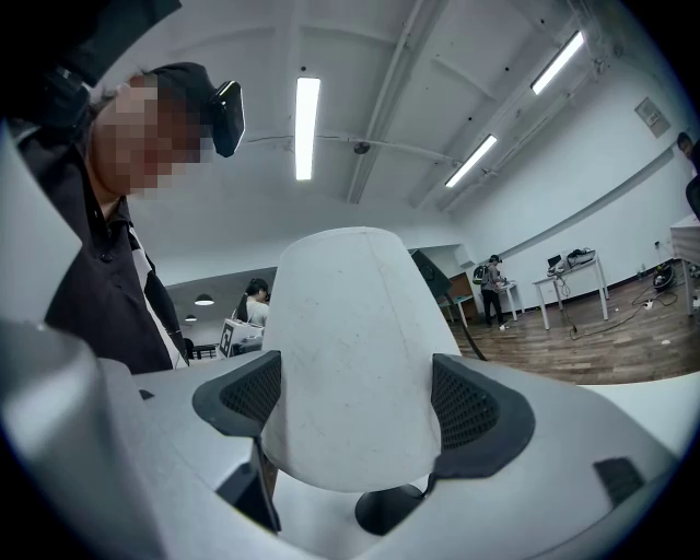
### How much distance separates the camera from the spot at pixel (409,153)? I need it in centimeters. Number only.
260

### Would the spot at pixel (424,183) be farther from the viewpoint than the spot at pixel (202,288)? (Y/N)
N.

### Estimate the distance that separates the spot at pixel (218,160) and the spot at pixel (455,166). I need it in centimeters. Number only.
431

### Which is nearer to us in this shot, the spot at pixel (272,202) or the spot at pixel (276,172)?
spot at pixel (276,172)

